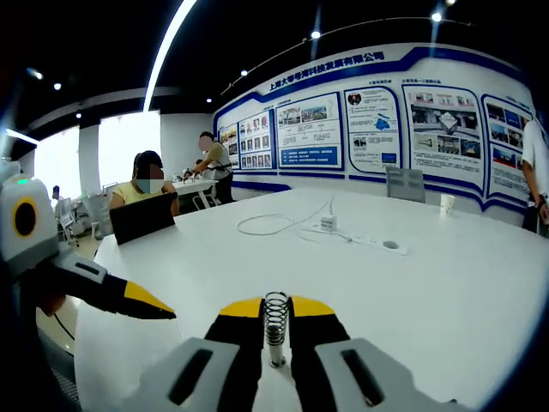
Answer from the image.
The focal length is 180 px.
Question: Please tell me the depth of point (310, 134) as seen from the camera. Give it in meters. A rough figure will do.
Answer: 2.4 m, roughly.

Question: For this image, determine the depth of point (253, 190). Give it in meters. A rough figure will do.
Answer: Roughly 3.7 m.

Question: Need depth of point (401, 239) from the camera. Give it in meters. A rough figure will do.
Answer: Roughly 0.4 m.

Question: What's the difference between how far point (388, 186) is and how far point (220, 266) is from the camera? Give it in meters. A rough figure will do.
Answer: By about 1.2 m.

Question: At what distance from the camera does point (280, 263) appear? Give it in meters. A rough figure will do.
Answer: Roughly 0.3 m from the viewpoint.

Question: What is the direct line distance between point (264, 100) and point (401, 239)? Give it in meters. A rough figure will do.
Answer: 3.3 m or so.

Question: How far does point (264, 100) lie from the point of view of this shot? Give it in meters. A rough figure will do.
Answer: 2.8 m, roughly.

